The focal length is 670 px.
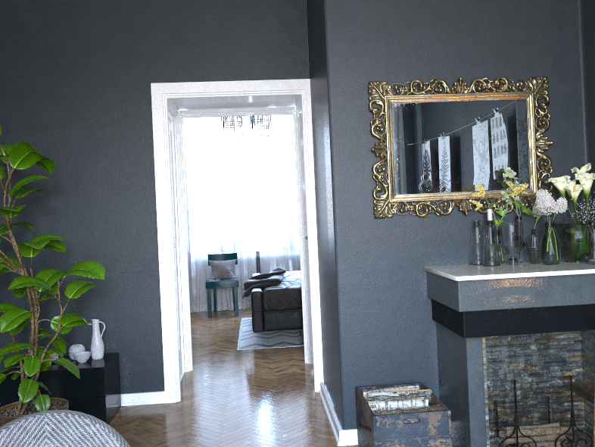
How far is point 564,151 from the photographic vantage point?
3.85m

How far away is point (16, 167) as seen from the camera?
367 cm

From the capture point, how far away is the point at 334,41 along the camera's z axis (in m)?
3.76

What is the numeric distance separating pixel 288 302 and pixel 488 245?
338 centimetres

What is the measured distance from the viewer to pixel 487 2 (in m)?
3.81

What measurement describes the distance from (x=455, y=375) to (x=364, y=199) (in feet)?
3.50

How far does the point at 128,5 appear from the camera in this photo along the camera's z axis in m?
4.80

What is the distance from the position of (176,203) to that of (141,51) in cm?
137

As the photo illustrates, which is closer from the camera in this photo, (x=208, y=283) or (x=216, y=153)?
(x=208, y=283)

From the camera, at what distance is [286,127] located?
940 centimetres

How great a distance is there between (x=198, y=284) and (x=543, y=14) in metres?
6.51

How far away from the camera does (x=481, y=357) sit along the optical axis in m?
3.27

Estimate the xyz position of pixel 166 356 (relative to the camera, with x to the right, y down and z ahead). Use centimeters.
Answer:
(-93, 94, 482)

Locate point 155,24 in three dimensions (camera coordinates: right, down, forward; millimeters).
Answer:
(-1016, -1424, 4817)

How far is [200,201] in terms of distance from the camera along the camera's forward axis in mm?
9383

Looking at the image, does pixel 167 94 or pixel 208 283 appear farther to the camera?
pixel 208 283

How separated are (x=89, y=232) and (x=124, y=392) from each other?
45.6 inches

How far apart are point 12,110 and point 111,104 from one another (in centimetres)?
68

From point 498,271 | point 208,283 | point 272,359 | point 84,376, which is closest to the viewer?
point 498,271

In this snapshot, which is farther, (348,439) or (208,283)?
(208,283)

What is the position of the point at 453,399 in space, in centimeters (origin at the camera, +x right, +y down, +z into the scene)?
(82, 93, 354)

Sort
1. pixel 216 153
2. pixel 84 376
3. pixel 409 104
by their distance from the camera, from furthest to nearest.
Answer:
pixel 216 153 > pixel 84 376 > pixel 409 104

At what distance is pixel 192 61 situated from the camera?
4.84 m
